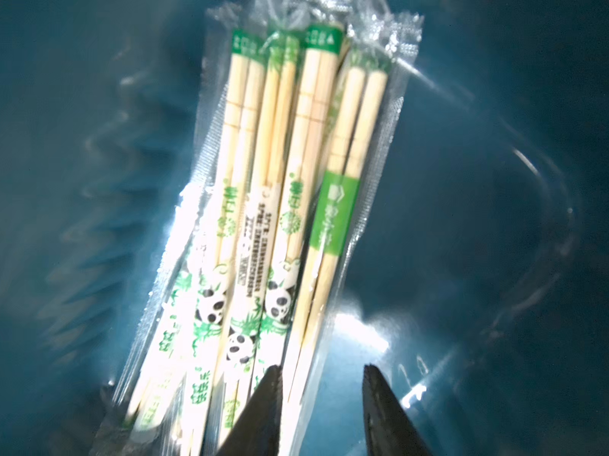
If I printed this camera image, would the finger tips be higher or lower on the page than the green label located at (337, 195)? Lower.
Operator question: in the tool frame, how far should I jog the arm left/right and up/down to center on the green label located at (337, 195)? 0.5 centimetres to the right, 5.9 centimetres up.
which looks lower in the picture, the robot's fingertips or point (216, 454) Point (216, 454).
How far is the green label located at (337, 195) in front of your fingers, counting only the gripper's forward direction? Approx. 1.9 centimetres.
